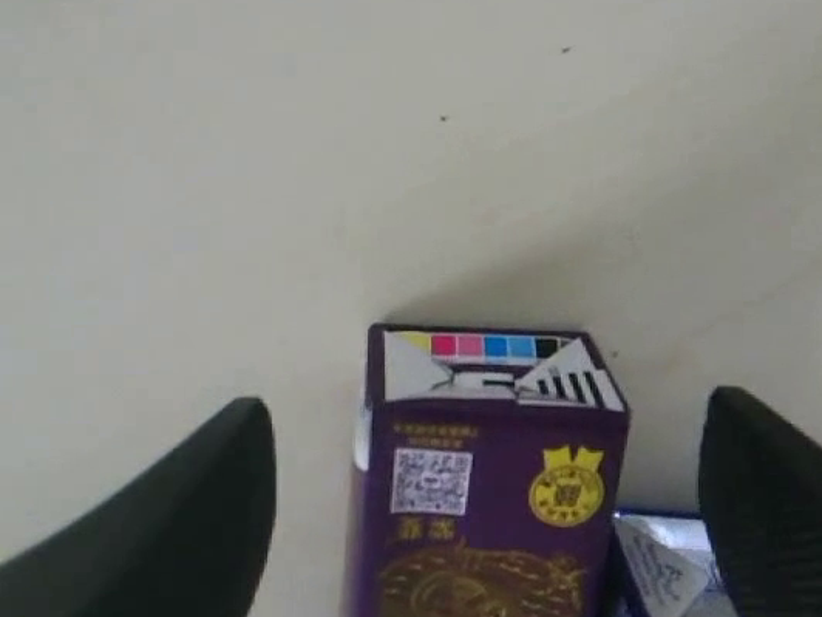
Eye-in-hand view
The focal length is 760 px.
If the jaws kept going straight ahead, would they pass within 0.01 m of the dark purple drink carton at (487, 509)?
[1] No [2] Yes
[1]
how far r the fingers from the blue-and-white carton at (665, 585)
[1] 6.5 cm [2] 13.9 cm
[1]
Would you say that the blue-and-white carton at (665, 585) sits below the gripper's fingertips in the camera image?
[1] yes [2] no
[1]
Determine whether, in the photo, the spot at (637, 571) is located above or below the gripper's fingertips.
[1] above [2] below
[2]
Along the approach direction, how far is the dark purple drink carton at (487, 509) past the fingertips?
1.3 cm.
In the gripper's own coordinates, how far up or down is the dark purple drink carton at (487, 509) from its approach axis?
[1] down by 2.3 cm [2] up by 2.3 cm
[1]
